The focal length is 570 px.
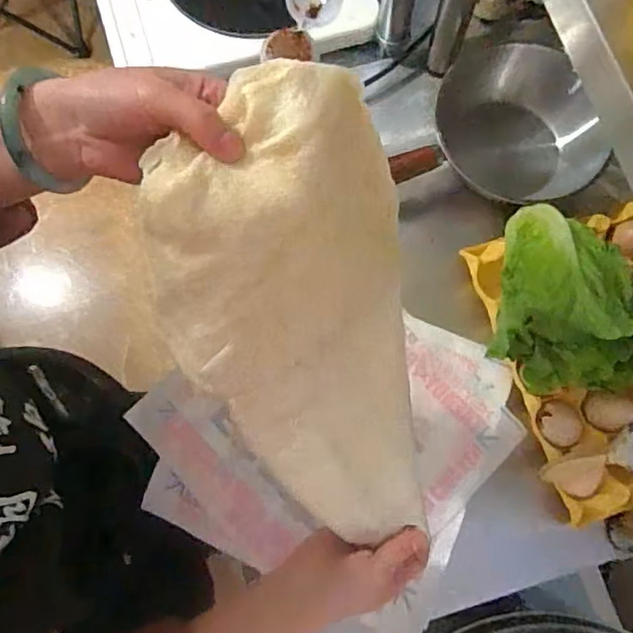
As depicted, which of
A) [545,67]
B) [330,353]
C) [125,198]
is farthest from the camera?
[125,198]

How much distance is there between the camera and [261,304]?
0.33m

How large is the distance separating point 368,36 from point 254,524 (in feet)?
1.79

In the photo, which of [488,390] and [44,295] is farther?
[44,295]

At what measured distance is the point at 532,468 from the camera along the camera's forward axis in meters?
0.61

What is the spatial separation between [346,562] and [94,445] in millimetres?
278

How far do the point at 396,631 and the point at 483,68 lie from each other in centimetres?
57.9

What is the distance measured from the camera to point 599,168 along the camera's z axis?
1.861ft

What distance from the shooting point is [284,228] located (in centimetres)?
31.1

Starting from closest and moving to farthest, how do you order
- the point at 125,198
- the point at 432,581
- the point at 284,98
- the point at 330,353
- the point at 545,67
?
the point at 284,98 → the point at 330,353 → the point at 432,581 → the point at 545,67 → the point at 125,198

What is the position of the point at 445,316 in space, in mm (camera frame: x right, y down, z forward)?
(141, 0, 617)

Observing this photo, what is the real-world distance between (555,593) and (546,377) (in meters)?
0.39

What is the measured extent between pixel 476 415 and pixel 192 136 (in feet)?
1.28

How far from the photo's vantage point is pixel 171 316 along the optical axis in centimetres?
33.8

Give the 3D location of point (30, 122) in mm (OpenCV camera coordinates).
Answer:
(-155, -105, 307)

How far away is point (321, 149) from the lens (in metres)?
0.31

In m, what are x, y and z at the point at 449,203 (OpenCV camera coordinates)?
(0.157, -0.134, 0.669)

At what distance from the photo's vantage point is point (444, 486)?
0.53 metres

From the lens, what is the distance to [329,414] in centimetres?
37.6

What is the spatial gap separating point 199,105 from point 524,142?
46.9 centimetres

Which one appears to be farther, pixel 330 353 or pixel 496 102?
pixel 496 102

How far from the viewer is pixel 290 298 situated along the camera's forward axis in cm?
33.3

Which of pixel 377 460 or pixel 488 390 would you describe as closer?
pixel 377 460
